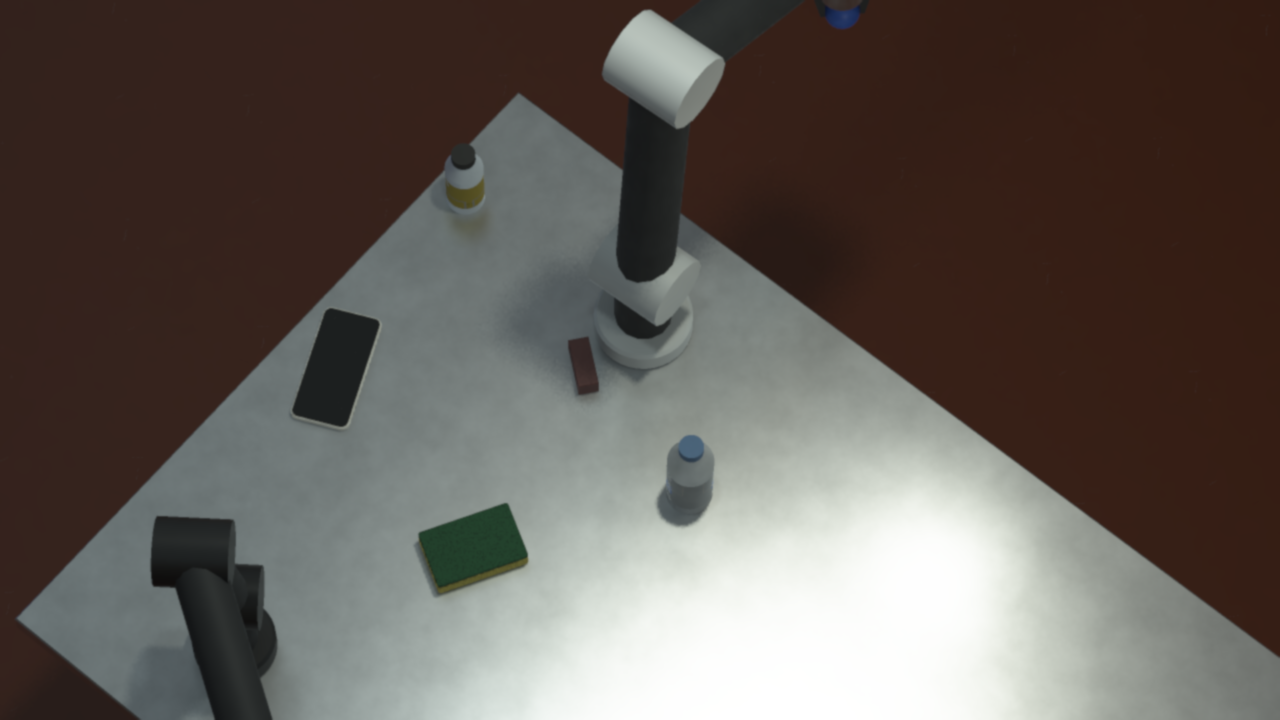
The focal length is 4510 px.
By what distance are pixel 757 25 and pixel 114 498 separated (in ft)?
4.935

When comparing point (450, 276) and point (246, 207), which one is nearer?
point (450, 276)

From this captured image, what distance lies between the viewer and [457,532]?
17.599 feet

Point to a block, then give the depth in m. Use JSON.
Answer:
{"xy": [583, 365], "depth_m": 5.457}

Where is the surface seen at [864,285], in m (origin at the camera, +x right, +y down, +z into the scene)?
(0.313, -0.104, 6.287)

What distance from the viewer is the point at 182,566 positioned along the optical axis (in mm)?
4790

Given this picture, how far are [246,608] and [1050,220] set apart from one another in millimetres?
1640

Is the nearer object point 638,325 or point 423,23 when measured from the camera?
point 638,325

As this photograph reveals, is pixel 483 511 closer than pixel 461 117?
Yes

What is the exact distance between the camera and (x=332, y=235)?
6.312 m

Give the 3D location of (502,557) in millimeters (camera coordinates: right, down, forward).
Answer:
(-163, 234, 5351)

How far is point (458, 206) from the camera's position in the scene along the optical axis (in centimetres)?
555.3

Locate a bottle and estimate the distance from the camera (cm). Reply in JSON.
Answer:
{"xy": [690, 475], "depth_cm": 531.0}

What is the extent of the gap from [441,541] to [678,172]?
56.6 centimetres

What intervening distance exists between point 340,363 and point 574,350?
28.5 cm

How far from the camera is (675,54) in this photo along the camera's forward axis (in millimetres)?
4918

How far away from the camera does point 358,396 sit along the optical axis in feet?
17.905

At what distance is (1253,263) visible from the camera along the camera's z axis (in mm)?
6306

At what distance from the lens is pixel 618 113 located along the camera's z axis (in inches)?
251.86
